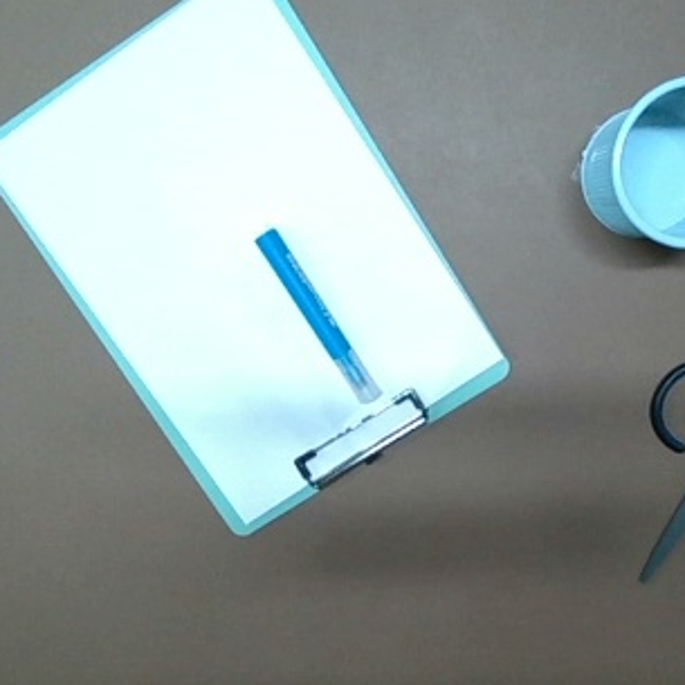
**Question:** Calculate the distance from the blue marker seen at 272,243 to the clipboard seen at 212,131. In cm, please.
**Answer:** 8.3 centimetres.

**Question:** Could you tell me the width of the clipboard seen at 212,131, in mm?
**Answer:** 221 millimetres.

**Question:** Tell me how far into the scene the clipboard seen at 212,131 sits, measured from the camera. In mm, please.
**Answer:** 555 millimetres.

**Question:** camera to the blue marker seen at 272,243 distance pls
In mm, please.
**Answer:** 553 millimetres.

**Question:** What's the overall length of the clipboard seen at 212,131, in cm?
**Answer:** 31.0 centimetres.

